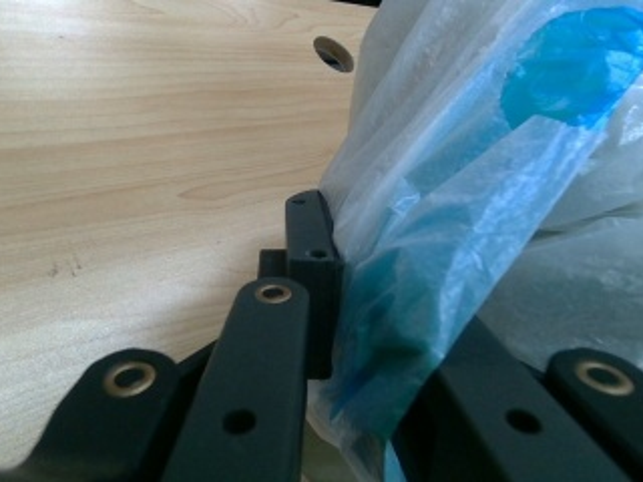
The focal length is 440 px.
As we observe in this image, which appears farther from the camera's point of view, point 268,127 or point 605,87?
point 268,127

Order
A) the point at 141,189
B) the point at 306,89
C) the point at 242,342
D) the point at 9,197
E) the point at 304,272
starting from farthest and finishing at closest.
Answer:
1. the point at 306,89
2. the point at 141,189
3. the point at 9,197
4. the point at 304,272
5. the point at 242,342

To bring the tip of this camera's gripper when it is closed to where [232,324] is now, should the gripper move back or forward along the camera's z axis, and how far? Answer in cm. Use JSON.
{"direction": "back", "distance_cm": 3.9}

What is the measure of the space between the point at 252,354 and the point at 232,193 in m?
0.237

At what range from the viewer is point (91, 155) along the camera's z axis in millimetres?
247

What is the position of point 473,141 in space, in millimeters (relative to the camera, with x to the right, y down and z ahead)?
(26, -17, 77)

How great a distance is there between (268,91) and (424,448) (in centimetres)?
33.7

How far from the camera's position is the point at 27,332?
18.9 centimetres

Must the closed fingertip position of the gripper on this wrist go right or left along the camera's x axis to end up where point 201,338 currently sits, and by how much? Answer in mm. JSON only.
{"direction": "left", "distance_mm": 63}

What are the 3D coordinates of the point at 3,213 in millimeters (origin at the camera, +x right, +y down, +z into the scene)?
(-158, -13, 207)

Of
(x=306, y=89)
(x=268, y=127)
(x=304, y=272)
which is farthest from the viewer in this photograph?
(x=306, y=89)

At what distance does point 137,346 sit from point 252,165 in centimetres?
15.1

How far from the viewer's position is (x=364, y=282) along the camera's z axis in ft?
0.273

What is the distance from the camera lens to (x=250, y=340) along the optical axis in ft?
0.216

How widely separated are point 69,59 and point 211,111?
0.096 m

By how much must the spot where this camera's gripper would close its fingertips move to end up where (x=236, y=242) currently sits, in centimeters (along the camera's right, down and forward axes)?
(-5.3, 0.5, 16.5)

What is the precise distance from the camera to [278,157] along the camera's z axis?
1.079 feet

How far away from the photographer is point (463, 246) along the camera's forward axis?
0.228 feet

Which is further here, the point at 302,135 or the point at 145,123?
the point at 302,135

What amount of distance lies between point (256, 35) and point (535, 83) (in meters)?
0.367

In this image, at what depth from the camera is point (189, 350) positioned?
22.6 cm

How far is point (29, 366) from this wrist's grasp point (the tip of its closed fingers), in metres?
0.160

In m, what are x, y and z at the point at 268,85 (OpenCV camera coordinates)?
(-0.045, -0.131, 0.364)

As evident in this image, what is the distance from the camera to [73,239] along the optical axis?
8.63 inches

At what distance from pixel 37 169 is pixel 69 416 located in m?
0.221

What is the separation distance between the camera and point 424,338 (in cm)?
6.7

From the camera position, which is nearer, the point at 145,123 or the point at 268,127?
the point at 145,123
